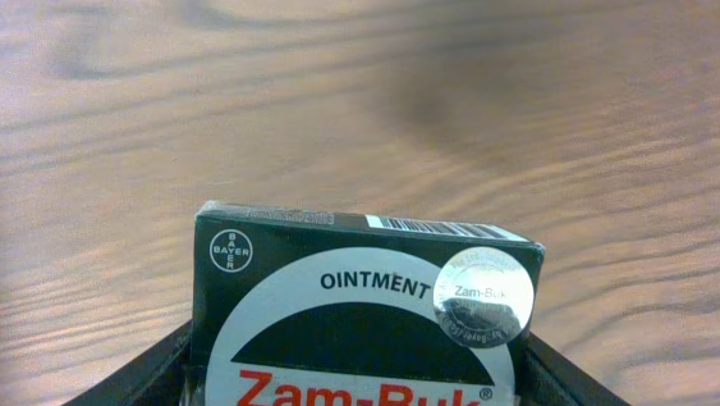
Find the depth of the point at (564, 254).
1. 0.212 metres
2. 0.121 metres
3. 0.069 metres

1

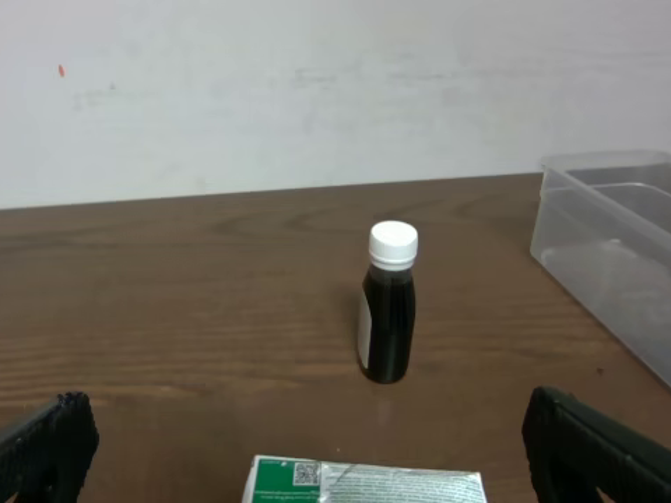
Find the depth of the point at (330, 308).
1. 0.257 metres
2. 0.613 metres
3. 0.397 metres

3

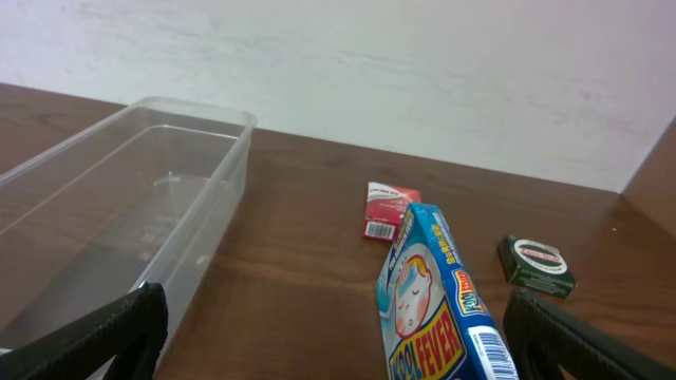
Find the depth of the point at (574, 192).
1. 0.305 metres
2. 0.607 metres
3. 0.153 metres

2

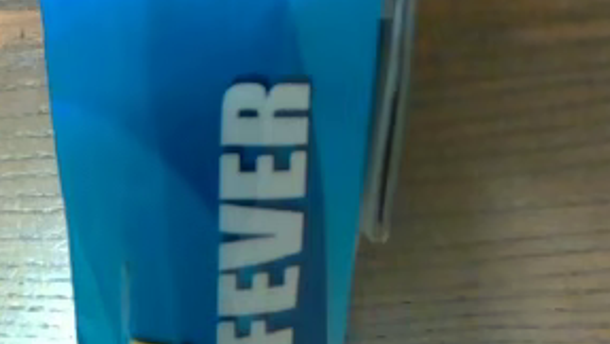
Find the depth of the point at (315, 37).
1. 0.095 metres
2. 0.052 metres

2

